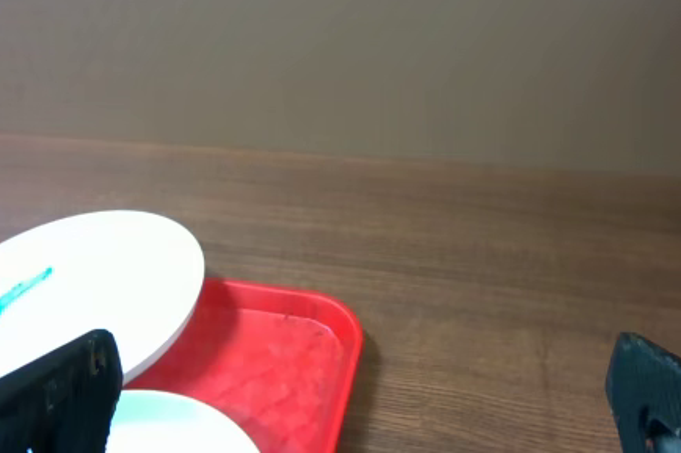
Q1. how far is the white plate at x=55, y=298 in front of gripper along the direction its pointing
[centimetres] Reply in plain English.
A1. In the pointing direction, the distance still to close between the jaws and the white plate at x=55, y=298 is 22.5 cm.

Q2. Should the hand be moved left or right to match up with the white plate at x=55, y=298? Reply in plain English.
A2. To line up with the white plate at x=55, y=298, the gripper must shift left.

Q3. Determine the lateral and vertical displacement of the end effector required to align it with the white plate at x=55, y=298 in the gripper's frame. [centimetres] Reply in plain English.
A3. The alignment correction needed for the white plate at x=55, y=298 in gripper coordinates is 22.8 cm to the left and 17.0 cm down.

